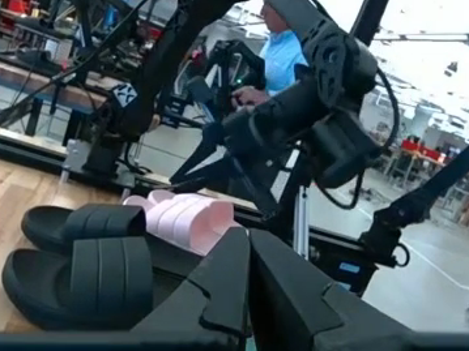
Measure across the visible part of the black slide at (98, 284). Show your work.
Physical size ≈ 13.9 cm
Endpoints: (5, 288), (152, 282)
Apparent size = √((152 - 5)² + (288 - 282)²) = 147 px
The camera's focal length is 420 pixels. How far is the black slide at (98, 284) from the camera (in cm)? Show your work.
Depth = focal length × physical size / apparent size = 420 × 13.9 / 147 = 39.7 cm
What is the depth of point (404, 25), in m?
3.940
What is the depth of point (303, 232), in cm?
81.1
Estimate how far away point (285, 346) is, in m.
0.074
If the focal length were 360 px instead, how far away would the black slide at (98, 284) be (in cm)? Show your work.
Depth = focal length × physical size / apparent size = 360 × 13.9 / 147 = 34.0 cm
